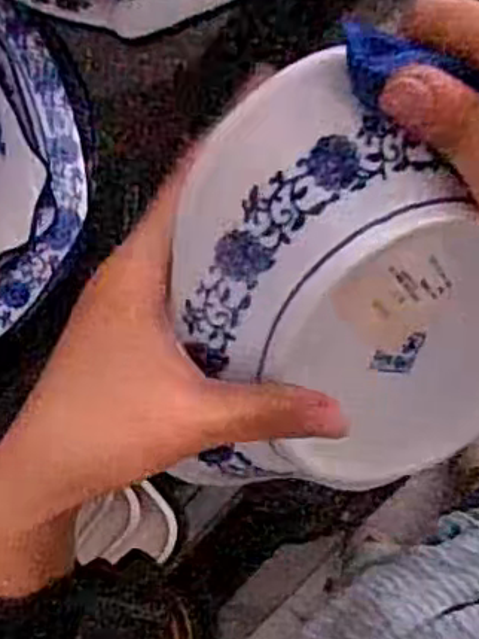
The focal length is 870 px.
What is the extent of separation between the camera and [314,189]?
0.273 meters

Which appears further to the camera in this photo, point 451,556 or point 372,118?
point 451,556

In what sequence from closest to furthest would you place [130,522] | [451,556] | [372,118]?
[372,118] → [451,556] → [130,522]

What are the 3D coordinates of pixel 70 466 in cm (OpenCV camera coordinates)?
(-5.7, 5.0, 28.9)

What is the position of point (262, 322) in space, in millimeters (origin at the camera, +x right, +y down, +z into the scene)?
(7, 2, 287)

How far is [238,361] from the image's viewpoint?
29.4cm

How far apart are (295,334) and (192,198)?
5.3 cm

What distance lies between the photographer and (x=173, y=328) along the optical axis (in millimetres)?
292

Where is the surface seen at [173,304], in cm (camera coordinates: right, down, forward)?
(-2.2, -0.4, 29.2)

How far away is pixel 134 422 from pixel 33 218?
197mm

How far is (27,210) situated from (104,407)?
0.631 ft

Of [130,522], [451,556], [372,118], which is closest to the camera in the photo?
[372,118]

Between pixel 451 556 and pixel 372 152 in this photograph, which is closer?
pixel 372 152

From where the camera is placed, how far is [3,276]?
46.6 centimetres

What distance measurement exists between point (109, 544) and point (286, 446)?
551mm

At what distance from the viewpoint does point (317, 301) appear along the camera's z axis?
11.16 inches

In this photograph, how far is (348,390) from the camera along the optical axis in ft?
1.025

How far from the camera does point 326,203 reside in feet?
0.902

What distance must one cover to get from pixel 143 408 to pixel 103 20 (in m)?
0.266

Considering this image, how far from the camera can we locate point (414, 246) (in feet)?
0.955

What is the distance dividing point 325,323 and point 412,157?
2.26 inches

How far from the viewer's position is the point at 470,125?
270 mm

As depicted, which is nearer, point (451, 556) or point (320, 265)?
point (320, 265)
